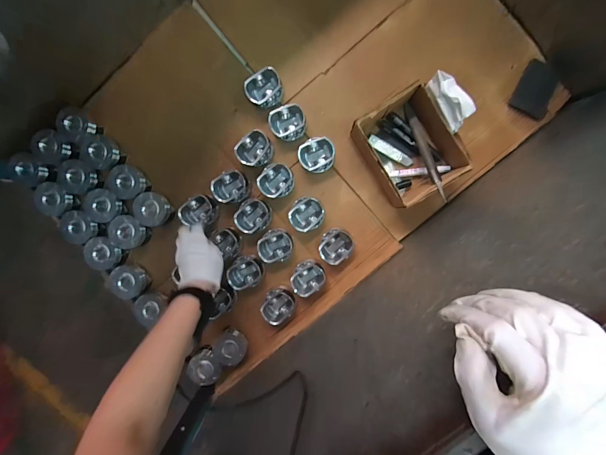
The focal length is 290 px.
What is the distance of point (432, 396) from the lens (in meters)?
0.268

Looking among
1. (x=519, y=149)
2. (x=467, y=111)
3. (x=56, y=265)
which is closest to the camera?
(x=467, y=111)

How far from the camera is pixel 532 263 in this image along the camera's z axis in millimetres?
314

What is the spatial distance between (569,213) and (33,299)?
132.3 centimetres

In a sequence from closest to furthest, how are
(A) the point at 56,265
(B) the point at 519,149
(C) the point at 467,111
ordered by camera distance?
(C) the point at 467,111 → (B) the point at 519,149 → (A) the point at 56,265

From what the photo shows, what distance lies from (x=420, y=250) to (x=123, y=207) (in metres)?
0.648

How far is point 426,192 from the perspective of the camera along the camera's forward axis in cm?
56.5

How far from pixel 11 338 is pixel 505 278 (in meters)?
1.339

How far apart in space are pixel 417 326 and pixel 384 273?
0.216 metres

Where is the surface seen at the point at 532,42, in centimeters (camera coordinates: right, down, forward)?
(45.8, -37.0, 58.7)

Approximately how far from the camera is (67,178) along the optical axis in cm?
64.5

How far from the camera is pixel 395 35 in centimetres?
60.9

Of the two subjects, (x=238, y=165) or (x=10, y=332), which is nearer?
(x=238, y=165)

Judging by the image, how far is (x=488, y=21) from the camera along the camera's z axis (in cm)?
58.9

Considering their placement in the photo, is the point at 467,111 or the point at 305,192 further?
the point at 305,192

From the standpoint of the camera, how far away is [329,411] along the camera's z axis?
0.342 metres

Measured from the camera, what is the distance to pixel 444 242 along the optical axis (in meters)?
0.502

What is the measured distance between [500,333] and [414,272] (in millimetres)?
291

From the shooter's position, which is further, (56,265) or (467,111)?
(56,265)

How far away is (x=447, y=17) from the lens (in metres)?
0.593

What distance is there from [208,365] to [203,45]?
0.729m

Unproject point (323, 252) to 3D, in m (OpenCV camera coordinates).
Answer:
(0.045, 0.055, 0.650)

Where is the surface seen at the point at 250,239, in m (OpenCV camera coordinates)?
(-0.125, 0.028, 0.695)
